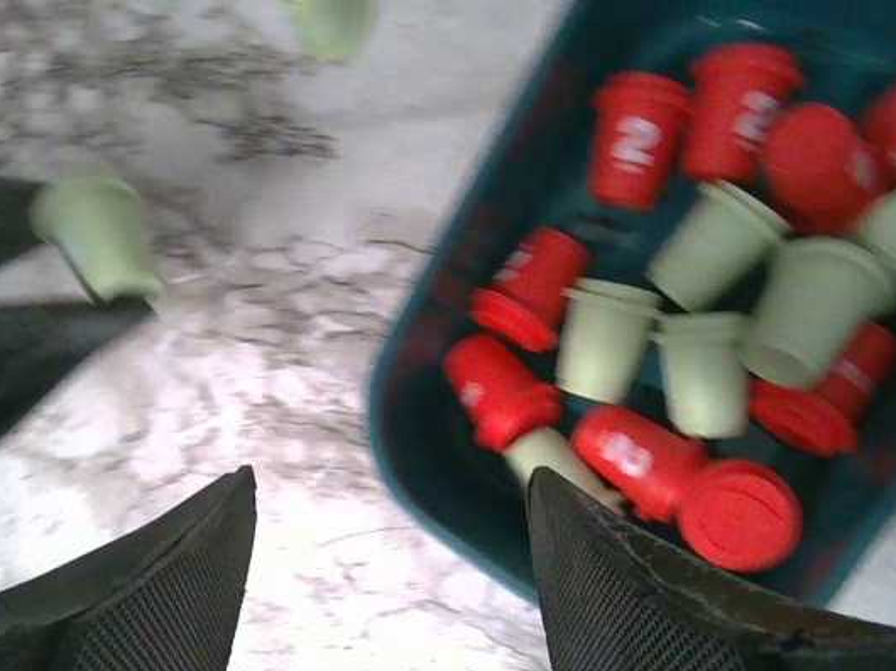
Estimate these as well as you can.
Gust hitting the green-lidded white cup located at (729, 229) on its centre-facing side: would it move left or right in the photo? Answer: right
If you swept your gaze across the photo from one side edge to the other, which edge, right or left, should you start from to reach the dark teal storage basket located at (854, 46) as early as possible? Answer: right
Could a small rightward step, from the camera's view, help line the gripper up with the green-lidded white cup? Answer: yes
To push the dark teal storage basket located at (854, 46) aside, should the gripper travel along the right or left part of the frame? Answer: right
